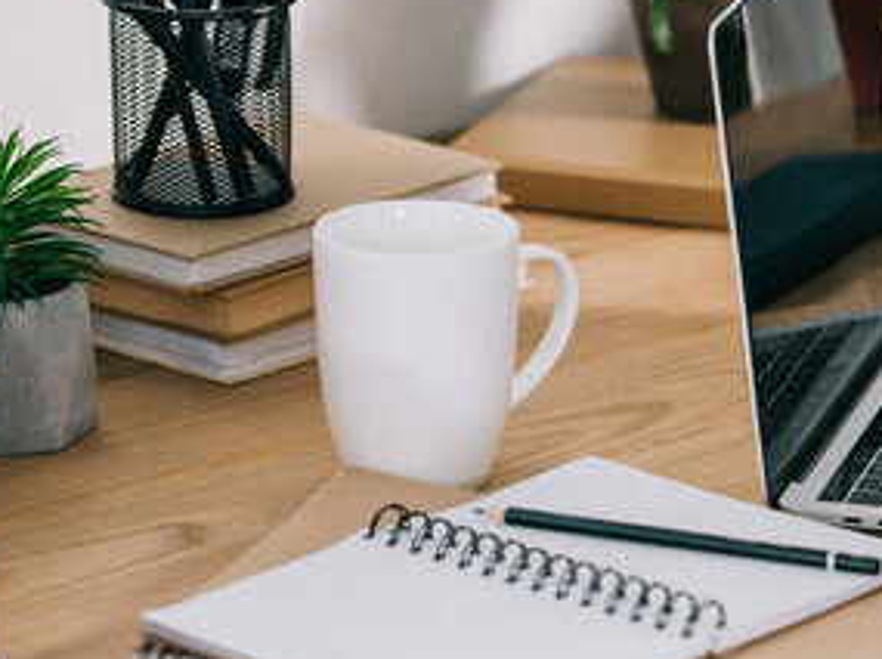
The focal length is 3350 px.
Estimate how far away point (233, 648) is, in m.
1.11
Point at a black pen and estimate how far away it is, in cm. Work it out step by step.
Position in the image: (685, 539)
Endpoints: (481, 512), (877, 567)
Span in pixels = √((877 - 481)² + (567 - 512)²) = 400 px
Real span ≈ 13.9 cm
Distance from the camera = focal length × real span / span in pixels = 3350 × 13.9 / 400 = 116.4 cm
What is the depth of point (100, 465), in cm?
129.5
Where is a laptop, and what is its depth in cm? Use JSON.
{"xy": [864, 279], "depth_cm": 137.0}
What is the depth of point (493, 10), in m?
1.74
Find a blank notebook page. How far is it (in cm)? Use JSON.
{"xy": [518, 626], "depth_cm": 112.4}
